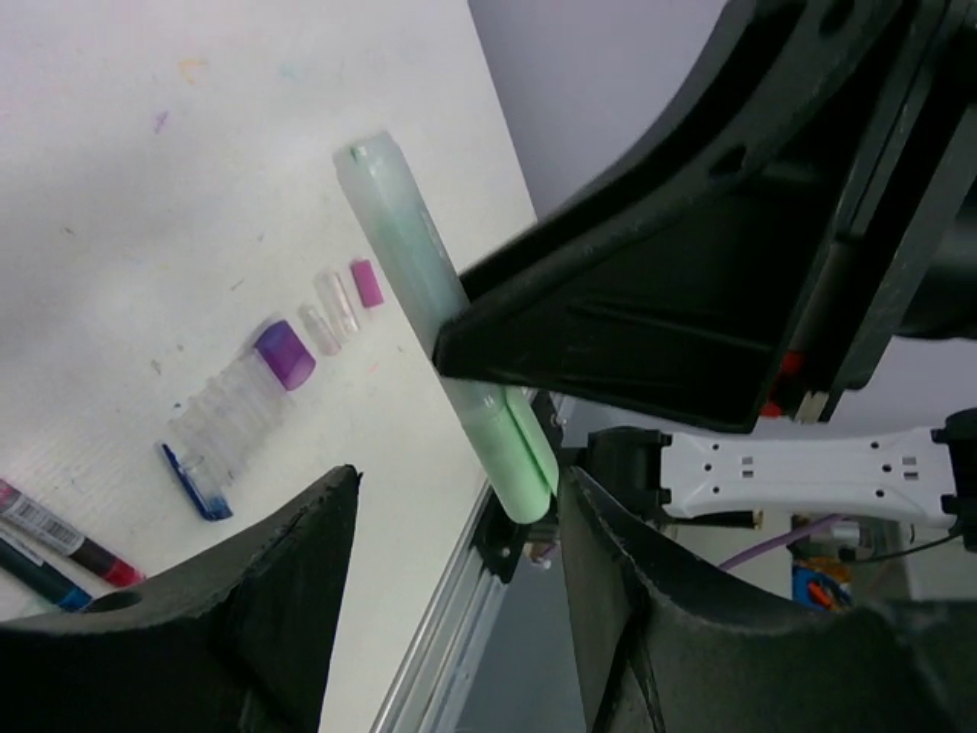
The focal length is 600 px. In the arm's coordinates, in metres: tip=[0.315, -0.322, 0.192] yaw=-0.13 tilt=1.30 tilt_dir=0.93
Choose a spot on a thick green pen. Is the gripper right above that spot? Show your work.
Thick green pen: pixel (499, 423)
Spot straight below the gripper: (77, 466)
Gap right in the image ≈ 0.011 m
Gap up in the image ≈ 0.011 m
Image right, in the arm's axes = (cos(yaw), sin(yaw)) = (cos(-0.13), sin(-0.13)) = (0.992, -0.130)
Image up, in the arm's axes = (-sin(yaw), cos(yaw)) = (0.130, 0.992)
Move = gap right * image right + gap up * image up = 0.011 * (0.992, -0.130) + 0.011 * (0.130, 0.992) = (0.012, 0.009) m
Goal = tip + move = (0.315, -0.322) + (0.012, 0.009) = (0.327, -0.313) m
Distance to move = sqrt(0.012^2 + 0.009^2) = 0.015 m
Lined up (within 0.02 m)? 0.015 < 0.02, so yes
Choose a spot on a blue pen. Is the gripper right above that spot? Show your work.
Blue pen: pixel (66, 596)
Spot straight below the gripper: (77, 466)
Gap right in the image ≈ -0.002 m
Gap up in the image ≈ -0.050 m
Image right, in the arm's axes = (cos(yaw), sin(yaw)) = (cos(-0.13), sin(-0.13)) = (0.992, -0.130)
Image up, in the arm's axes = (-sin(yaw), cos(yaw)) = (0.130, 0.992)
Move = gap right * image right + gap up * image up = -0.002 * (0.992, -0.130) + (-0.050) * (0.130, 0.992) = (-0.008, -0.049) m
Goal = tip + move = (0.315, -0.322) + (-0.008, -0.049) = (0.307, -0.371) m
Distance to move = sqrt((-0.008)^2 + (-0.049)^2) = 0.050 m
Lined up (within 0.02 m)? 0.050 >= 0.02, so no
